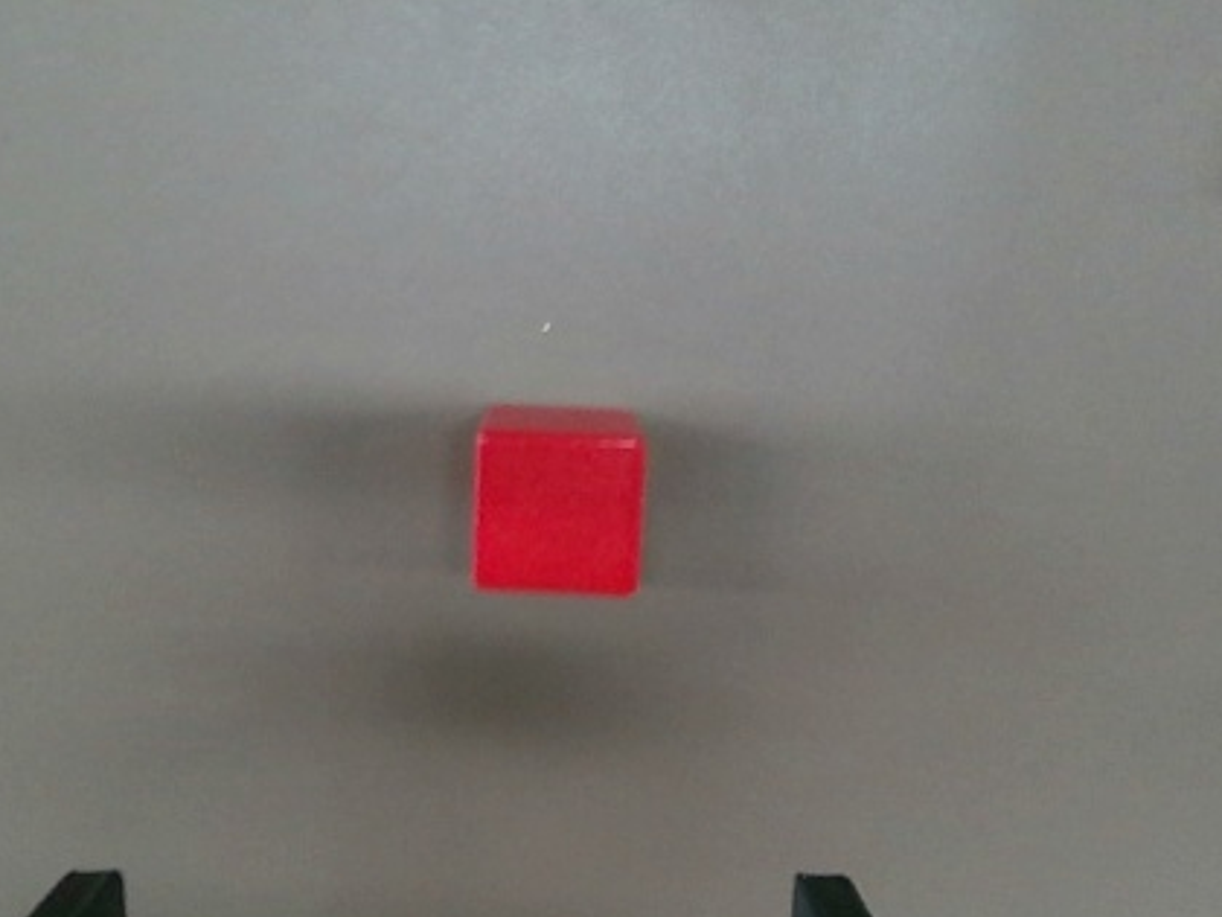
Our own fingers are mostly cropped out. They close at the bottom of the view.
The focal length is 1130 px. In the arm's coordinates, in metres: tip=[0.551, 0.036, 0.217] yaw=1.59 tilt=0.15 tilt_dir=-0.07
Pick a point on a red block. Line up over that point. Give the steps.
Red block: pixel (560, 475)
Spot straight below the gripper: (504, 542)
Error right in the picture ≈ 0.016 m
Error up in the picture ≈ 0.020 m
Picture right, in the arm's axes = (cos(yaw), sin(yaw)) = (cos(1.59), sin(1.59)) = (-0.019, 1.000)
Picture up, in the arm's axes = (-sin(yaw), cos(yaw)) = (-1.000, -0.019)
Move = error right × picture right + error up × picture up = 0.016 × (-0.019, 1.000) + 0.020 × (-1.000, -0.019) = (-0.020, 0.016) m
Target = tip + move = (0.551, 0.036) + (-0.020, 0.016) = (0.531, 0.052) m
Length of the move = √((-0.020)² + 0.016²) = 0.026 m
Lined up before the move (within 0.02 m)? 0.026 ≥ 0.02, so no
